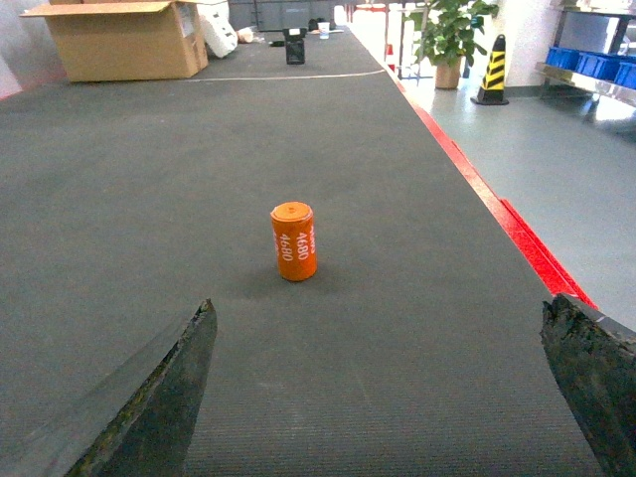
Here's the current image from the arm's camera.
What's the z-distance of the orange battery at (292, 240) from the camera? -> 16.2 inches
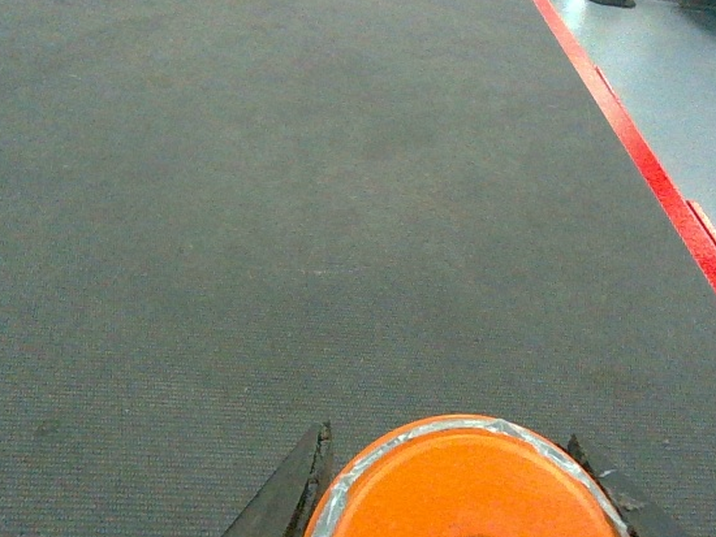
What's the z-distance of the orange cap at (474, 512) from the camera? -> 2.5 inches
